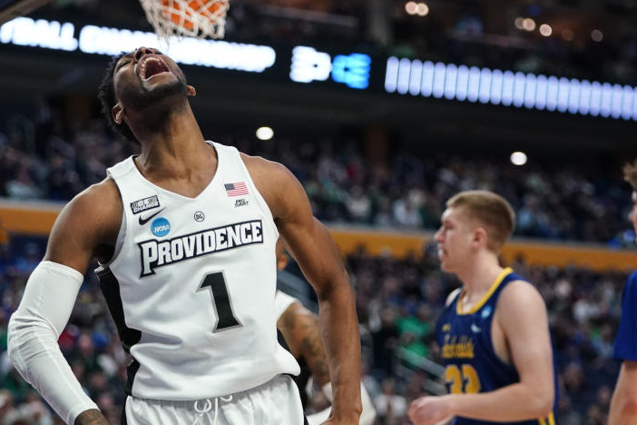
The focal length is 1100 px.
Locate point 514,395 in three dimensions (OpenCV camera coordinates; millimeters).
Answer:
(771, 721, 4334)

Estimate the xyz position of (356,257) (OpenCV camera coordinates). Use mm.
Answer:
(695, 829, 20267)

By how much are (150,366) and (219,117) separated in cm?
2361

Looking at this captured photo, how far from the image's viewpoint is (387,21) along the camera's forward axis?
27765 millimetres

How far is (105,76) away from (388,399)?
11382 millimetres

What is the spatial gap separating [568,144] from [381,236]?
950cm

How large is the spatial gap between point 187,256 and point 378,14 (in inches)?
991

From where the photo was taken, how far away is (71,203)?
3032mm

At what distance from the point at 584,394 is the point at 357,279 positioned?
14.1 feet

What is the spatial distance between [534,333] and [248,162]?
1681mm

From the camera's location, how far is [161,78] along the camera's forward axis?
10.2 feet

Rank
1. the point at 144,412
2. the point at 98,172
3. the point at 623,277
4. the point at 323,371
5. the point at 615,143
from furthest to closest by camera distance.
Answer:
the point at 615,143
the point at 623,277
the point at 98,172
the point at 323,371
the point at 144,412

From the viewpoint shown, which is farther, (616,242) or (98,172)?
(616,242)

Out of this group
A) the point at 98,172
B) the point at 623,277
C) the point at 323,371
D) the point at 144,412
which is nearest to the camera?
the point at 144,412

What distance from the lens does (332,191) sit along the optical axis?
23.0 m

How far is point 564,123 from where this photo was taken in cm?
2823

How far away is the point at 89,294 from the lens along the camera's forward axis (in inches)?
589

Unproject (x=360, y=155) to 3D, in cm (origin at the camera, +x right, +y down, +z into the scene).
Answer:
(105, -142, 2744)

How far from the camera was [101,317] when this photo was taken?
14.4 metres

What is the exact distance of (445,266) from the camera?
195 inches

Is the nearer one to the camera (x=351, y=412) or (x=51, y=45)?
(x=351, y=412)

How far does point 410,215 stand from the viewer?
23.7 metres

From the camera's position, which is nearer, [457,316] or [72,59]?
[457,316]
